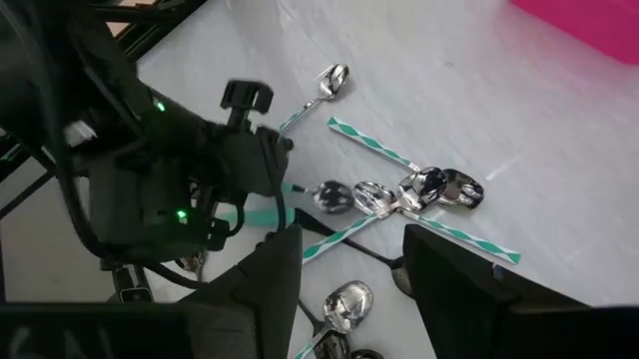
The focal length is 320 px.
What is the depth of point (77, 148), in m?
0.195
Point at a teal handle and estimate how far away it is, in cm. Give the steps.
Location: (335, 124)
Opposite edges: (328, 120), (419, 168)
Size in the image = sqrt((419 - 328)**2 + (168 - 120)**2) = 103 px
Physical size ~ 12.9 cm
Distance from the camera = focal length * physical size / size in the image = 320 * 12.9 / 103 = 40.1 cm
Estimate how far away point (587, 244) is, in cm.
29.4
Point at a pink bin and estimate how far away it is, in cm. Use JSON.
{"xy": [600, 21], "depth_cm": 31.2}
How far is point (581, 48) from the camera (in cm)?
34.4
